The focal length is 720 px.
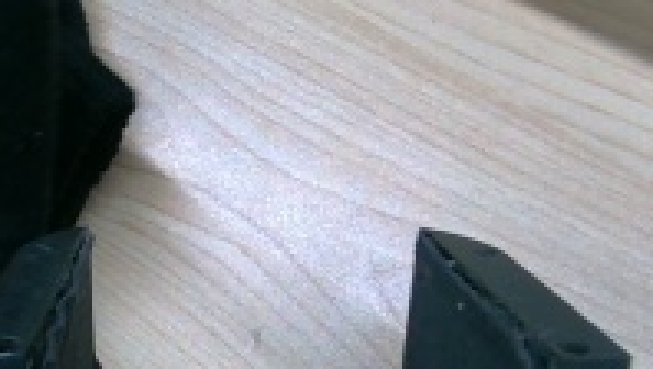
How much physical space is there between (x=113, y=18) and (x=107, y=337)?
7.5 centimetres

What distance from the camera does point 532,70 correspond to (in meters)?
0.15

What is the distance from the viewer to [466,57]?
15.7 centimetres

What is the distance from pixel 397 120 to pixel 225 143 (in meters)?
0.04

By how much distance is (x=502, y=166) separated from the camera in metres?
0.15

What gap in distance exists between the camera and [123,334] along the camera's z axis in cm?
13.7

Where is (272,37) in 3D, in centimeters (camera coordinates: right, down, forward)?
(-1.2, -3.2, 16.0)

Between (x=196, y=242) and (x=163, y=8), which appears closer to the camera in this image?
(x=196, y=242)

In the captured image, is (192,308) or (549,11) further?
(549,11)

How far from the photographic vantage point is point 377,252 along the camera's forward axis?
0.466ft

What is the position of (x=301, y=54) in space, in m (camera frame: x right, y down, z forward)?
(-0.006, -0.028, 0.159)

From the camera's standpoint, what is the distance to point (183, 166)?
15.0 centimetres

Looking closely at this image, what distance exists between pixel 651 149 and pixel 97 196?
0.356 ft

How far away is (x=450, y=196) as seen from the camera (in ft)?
0.48

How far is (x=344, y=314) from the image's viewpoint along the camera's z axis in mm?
137

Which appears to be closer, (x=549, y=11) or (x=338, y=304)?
(x=338, y=304)

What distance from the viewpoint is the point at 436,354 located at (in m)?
0.09

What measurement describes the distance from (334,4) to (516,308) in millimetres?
99

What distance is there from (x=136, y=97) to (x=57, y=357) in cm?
9.7

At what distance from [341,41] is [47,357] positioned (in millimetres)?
109

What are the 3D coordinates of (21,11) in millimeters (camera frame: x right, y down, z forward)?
(-40, -23, 92)
